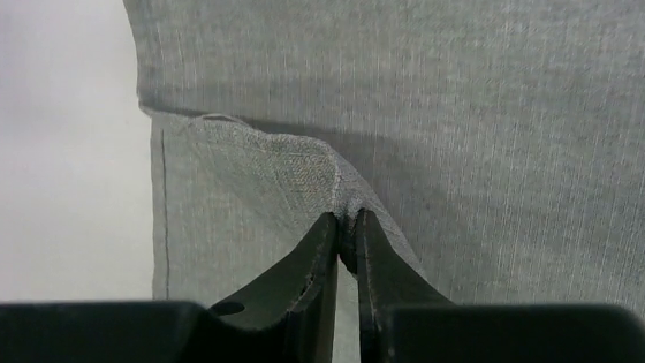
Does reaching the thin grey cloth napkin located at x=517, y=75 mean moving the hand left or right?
right

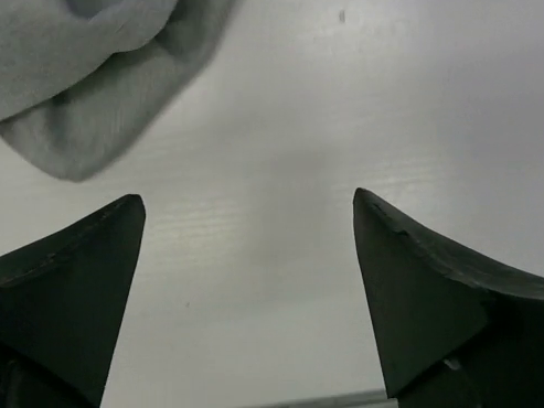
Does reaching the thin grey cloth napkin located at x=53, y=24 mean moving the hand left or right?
left

